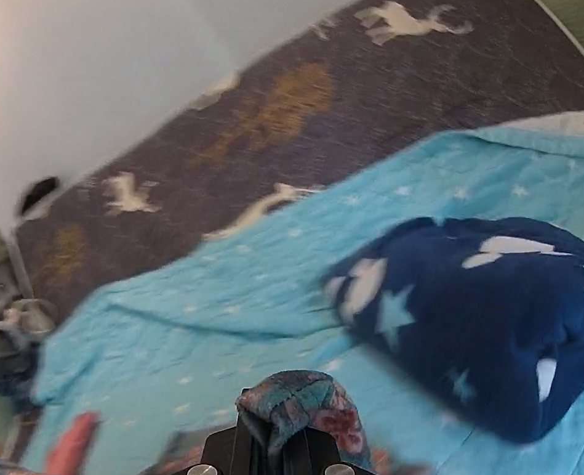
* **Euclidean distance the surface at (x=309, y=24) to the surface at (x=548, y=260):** 97.9 centimeters
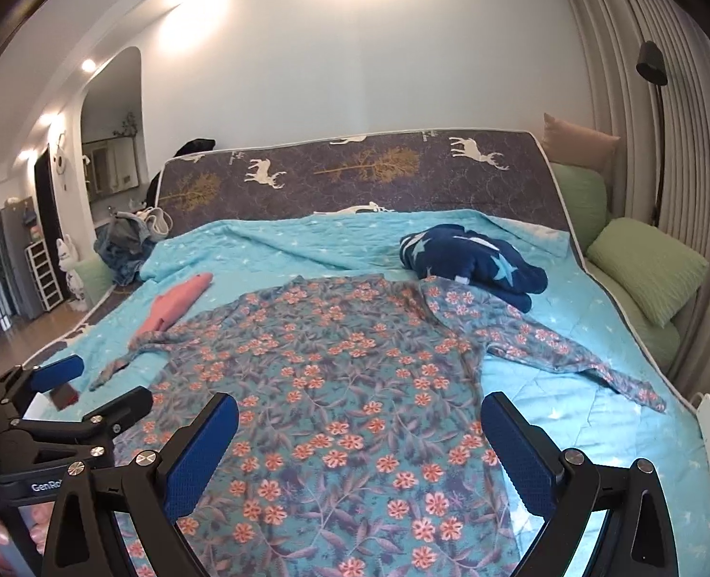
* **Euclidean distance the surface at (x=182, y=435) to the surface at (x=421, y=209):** 102.7 centimeters
